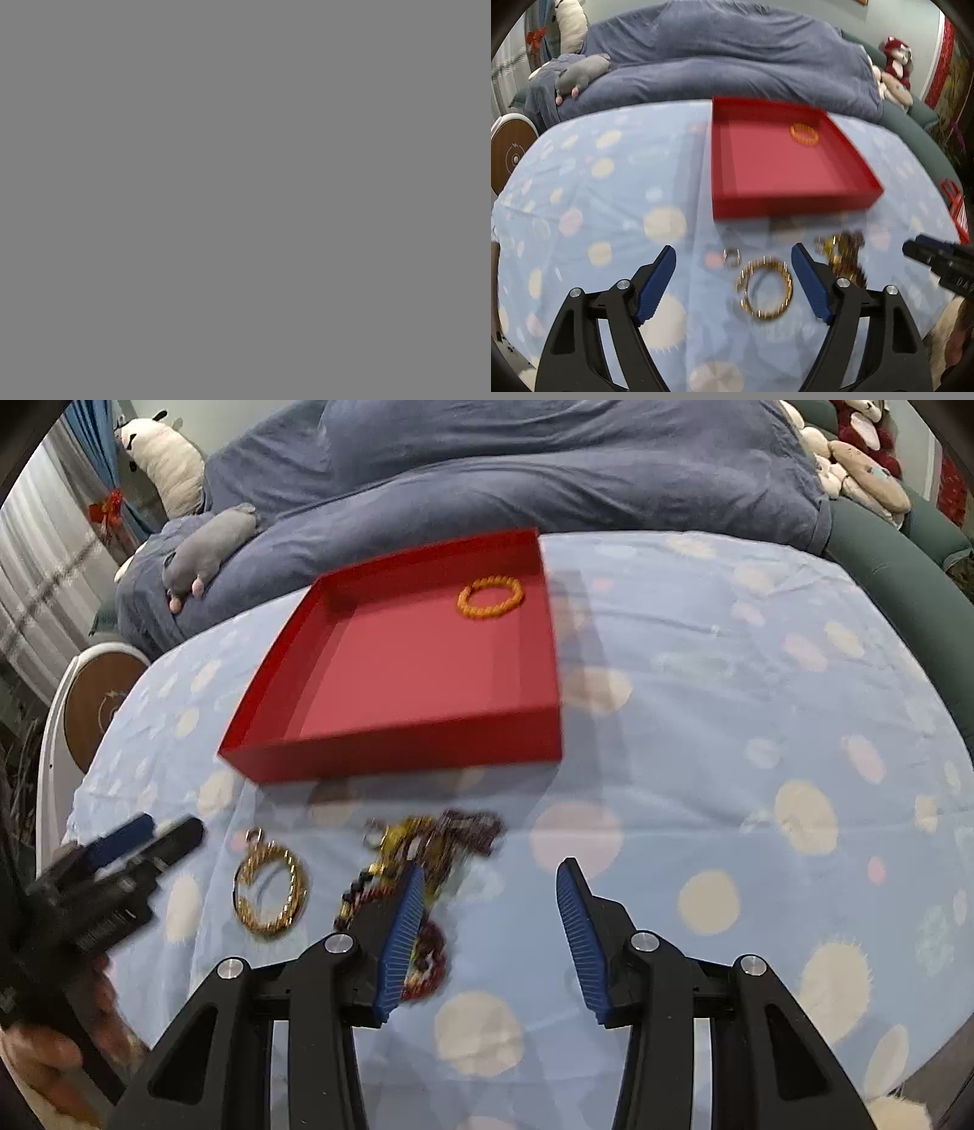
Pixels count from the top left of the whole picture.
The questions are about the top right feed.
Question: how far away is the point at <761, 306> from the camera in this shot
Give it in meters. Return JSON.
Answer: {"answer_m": 0.157}

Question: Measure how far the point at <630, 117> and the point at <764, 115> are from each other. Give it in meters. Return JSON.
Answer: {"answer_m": 0.303}

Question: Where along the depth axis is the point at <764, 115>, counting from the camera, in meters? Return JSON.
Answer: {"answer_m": 0.351}

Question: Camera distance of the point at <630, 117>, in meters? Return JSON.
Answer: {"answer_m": 0.357}

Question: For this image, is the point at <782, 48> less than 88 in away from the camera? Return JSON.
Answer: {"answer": true}

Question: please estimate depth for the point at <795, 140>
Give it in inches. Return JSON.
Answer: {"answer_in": 13.1}

